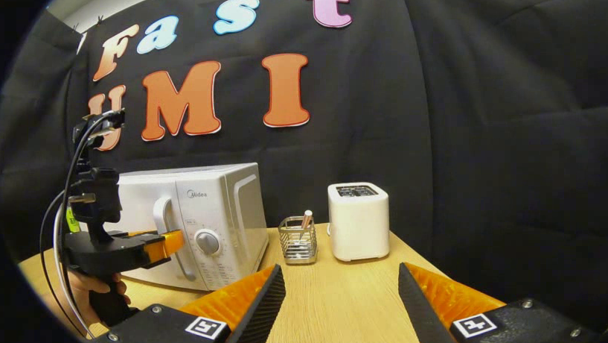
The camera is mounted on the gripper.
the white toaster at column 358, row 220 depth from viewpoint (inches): 17.1
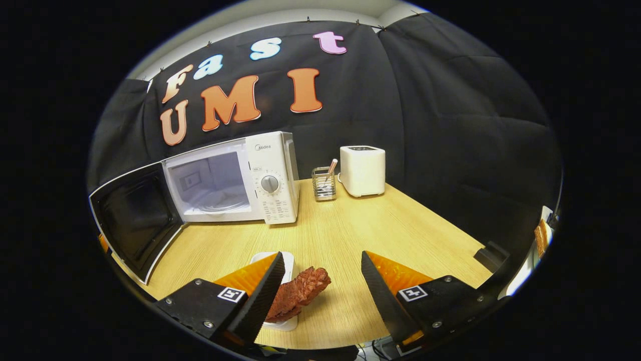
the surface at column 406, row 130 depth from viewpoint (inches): 28.4
